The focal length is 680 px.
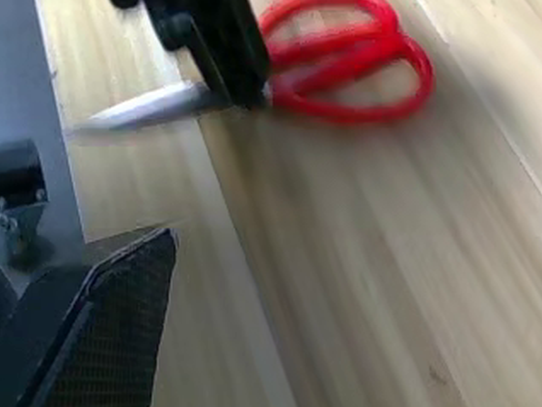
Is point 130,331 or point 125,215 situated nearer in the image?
point 130,331

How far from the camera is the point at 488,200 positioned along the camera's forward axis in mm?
288

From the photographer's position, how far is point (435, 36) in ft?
1.138

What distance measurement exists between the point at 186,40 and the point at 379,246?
10.9cm

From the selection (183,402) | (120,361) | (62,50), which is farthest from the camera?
(62,50)

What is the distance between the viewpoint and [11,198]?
0.908 m

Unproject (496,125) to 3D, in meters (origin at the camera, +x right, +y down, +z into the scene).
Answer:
(0.109, -0.038, 0.315)

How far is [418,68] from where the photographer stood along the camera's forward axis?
0.326m

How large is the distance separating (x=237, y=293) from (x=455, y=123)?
0.455ft

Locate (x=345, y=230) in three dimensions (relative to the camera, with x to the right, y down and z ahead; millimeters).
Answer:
(30, 11, 271)

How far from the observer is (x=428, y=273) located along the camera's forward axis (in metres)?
0.263

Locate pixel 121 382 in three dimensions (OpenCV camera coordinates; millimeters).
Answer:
(-17, 21, 81)

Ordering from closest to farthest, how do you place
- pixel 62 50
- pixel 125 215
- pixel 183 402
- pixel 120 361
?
1. pixel 120 361
2. pixel 183 402
3. pixel 125 215
4. pixel 62 50

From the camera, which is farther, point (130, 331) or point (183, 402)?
point (183, 402)

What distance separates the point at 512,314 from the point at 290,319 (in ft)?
0.289

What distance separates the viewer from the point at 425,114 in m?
0.314

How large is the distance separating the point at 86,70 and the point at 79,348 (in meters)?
0.256

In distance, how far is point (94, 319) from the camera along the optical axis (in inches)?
2.89

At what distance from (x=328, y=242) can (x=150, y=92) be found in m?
0.105

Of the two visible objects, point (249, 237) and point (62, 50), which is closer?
point (249, 237)

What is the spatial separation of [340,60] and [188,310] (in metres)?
0.146

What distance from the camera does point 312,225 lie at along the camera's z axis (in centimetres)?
27.1

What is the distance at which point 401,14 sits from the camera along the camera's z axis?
35.5 cm
